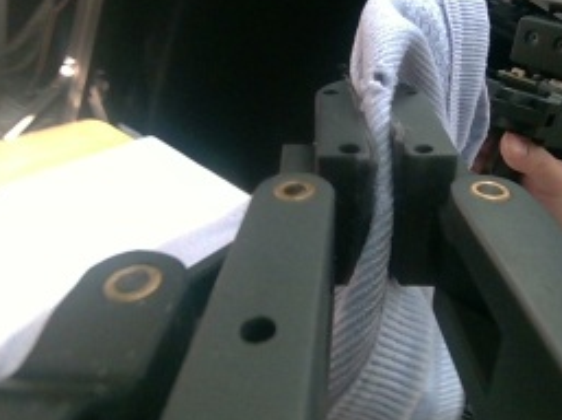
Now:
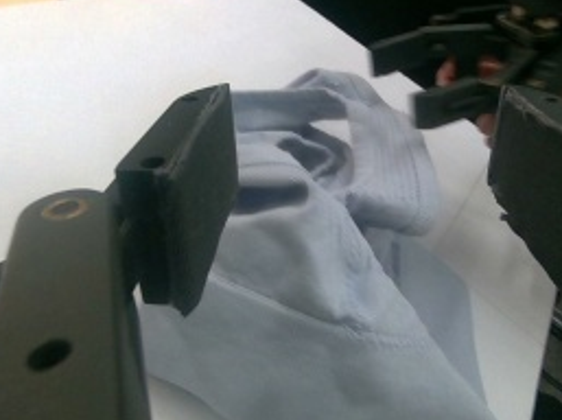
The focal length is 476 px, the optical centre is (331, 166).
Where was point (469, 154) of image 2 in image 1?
hidden
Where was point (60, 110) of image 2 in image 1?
out of view
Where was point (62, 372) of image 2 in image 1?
on the gripper
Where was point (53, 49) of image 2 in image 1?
out of view
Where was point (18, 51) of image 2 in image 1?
out of view
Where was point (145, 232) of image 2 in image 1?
on the gripper
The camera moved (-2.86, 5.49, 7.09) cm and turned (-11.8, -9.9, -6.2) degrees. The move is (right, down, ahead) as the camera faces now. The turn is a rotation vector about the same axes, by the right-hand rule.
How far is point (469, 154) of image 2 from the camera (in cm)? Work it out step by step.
Same point in image 1: hidden, so can't triangulate
Depth by eye ~ 52.6 cm
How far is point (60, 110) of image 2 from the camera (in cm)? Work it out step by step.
Same point in image 1: out of view, so can't triangulate
Depth by eye ~ 33.1 cm
